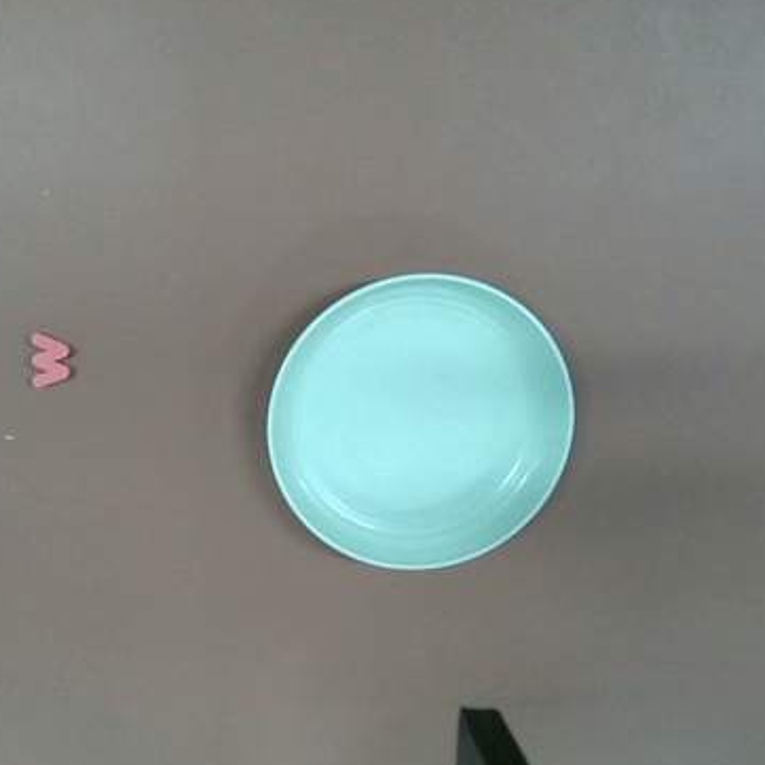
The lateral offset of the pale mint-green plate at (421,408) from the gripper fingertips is 11.0 cm to the right.
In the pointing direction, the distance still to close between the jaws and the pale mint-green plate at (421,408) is 38.5 cm.
